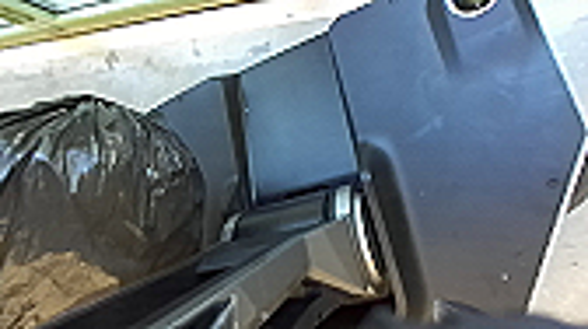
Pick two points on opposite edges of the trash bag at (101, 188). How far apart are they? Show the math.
True size: about 14.9 cm
Endpoints: (101, 99), (101, 267)
Size in the image = 267 - 99 = 168 px
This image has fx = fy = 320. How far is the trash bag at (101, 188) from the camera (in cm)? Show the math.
Distance = focal length * true size / size in the image = 320 * 14.9 / 168 = 28.4 cm
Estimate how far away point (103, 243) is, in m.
0.272
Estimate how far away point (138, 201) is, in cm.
29.3
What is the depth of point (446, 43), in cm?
39.0
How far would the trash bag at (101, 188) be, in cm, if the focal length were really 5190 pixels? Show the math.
Distance = focal length * true size / size in the image = 5190 * 14.9 / 168 = 460.3 cm
